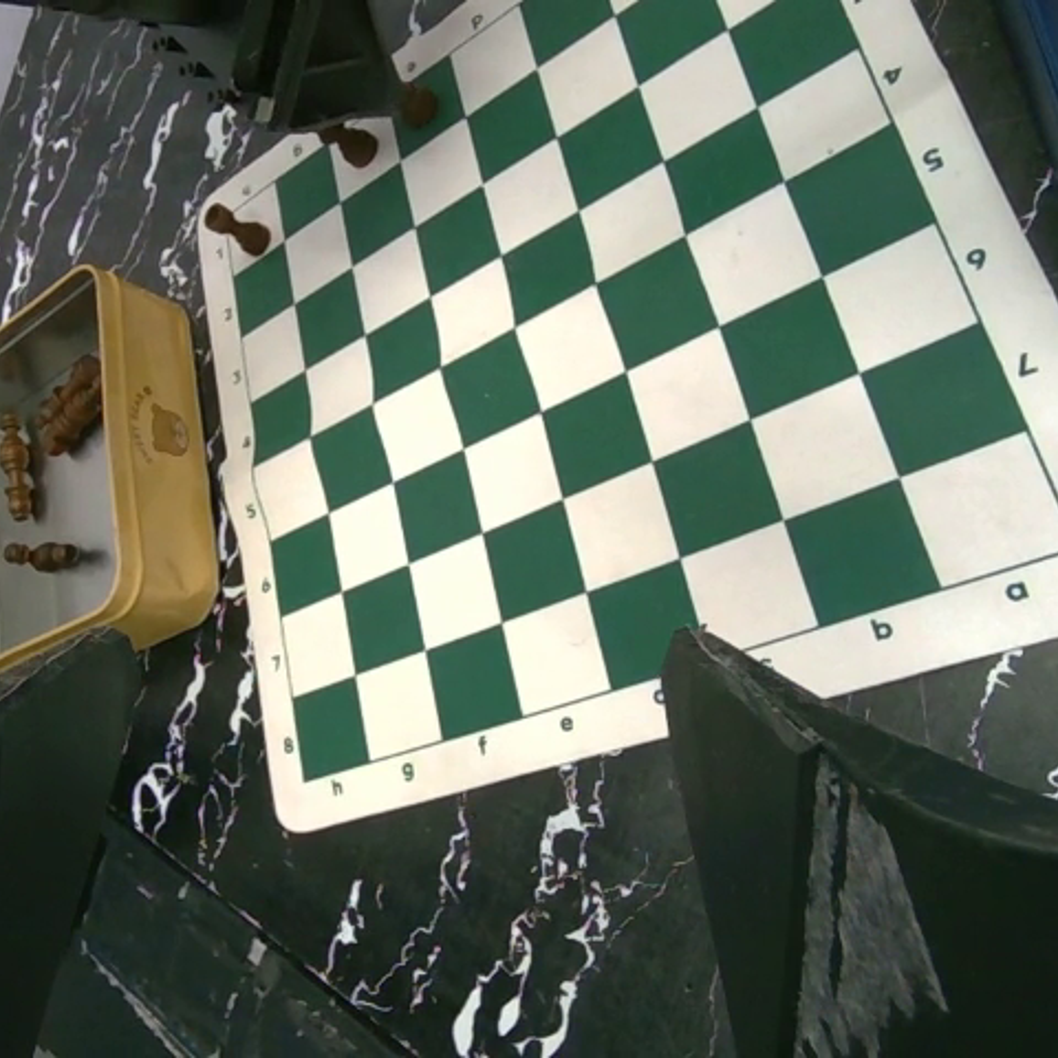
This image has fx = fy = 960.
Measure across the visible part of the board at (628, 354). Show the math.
True size: about 33.9 cm
Edges: (226, 458), (1030, 252)
Size in pixels = sqrt((1030 - 226)^2 + (458 - 252)^2) = 830 px
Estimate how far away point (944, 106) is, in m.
0.302
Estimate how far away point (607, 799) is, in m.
0.331
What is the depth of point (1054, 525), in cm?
26.8
